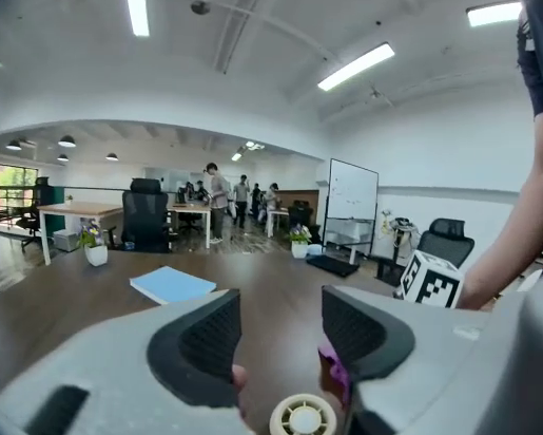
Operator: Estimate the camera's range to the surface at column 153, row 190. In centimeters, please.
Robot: 156.7 cm
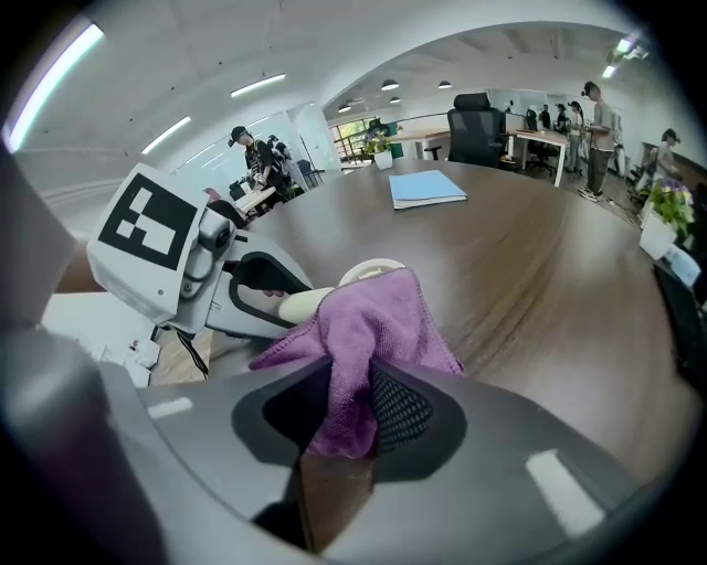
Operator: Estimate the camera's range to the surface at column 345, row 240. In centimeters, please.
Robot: 29.4 cm
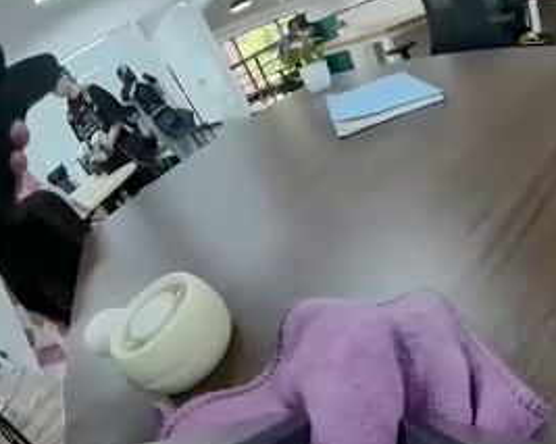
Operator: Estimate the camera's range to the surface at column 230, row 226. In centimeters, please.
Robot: 33.9 cm
